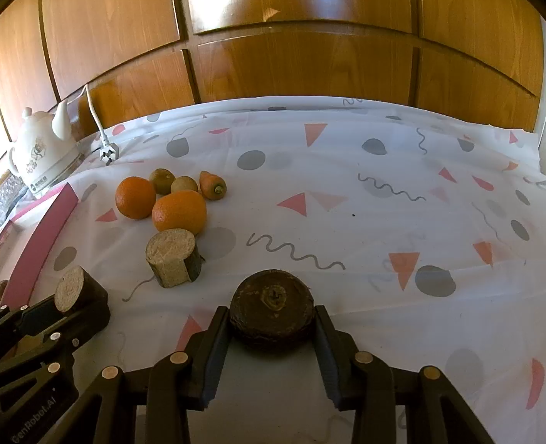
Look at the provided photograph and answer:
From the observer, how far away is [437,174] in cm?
21.1

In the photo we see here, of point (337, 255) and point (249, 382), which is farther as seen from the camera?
point (337, 255)

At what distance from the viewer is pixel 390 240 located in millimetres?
153

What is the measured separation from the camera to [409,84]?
313 mm

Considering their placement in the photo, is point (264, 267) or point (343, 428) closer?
point (343, 428)

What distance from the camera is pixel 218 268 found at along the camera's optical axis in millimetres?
146

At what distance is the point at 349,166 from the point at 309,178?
0.047 meters

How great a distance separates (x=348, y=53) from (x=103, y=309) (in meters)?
0.445

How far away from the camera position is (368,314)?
0.114 m

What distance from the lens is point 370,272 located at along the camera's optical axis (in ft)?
0.441

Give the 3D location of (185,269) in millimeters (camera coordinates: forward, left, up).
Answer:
(132, 52, -27)

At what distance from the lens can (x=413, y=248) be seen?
14.5cm

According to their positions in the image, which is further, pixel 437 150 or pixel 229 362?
pixel 437 150

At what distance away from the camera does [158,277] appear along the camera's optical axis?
0.426 feet

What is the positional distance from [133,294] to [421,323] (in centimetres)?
17.7

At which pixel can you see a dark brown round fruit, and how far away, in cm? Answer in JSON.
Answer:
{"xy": [271, 308], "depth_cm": 10.2}

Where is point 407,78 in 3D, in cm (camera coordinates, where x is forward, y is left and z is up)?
(30.7, -23.1, 25.6)

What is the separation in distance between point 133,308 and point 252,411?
9.6 centimetres
